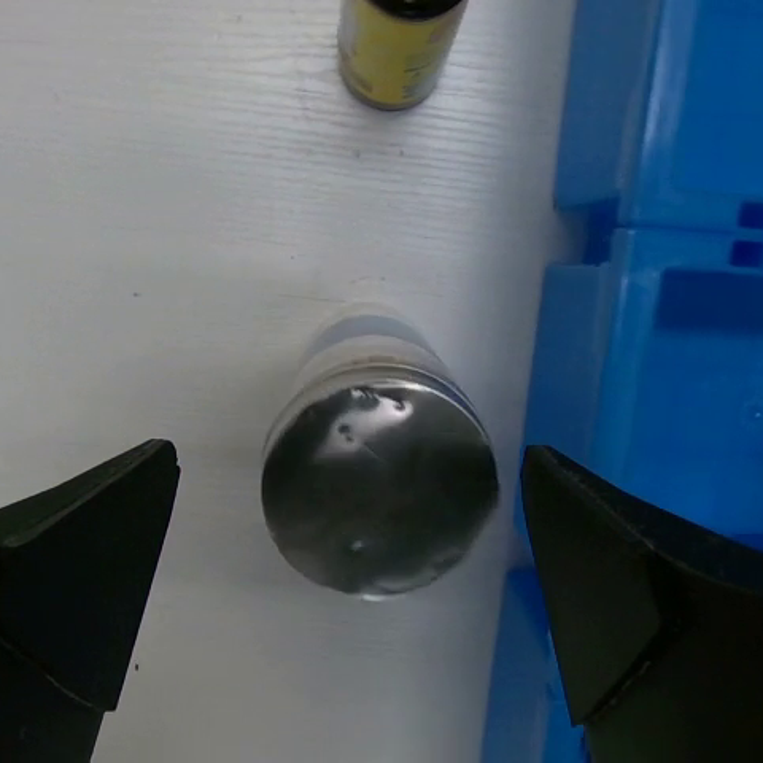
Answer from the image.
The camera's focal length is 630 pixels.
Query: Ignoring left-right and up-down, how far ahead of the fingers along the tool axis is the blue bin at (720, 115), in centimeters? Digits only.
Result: 18.2
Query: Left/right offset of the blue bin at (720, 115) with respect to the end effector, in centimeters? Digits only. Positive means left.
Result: -15.8
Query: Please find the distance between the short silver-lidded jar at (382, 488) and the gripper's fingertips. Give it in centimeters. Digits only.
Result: 1.2
